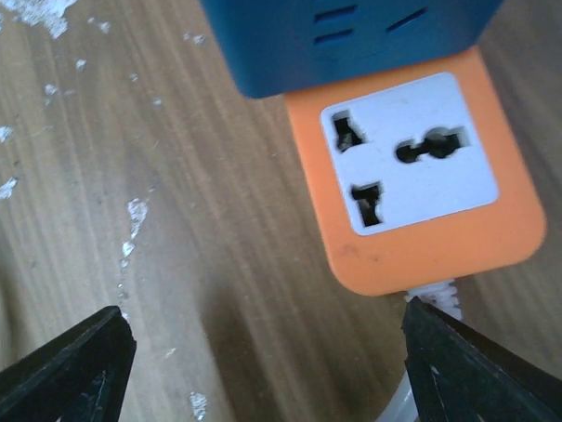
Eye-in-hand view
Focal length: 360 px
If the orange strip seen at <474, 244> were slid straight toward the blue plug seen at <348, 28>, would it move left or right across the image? left
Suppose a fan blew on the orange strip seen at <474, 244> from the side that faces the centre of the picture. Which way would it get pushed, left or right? right
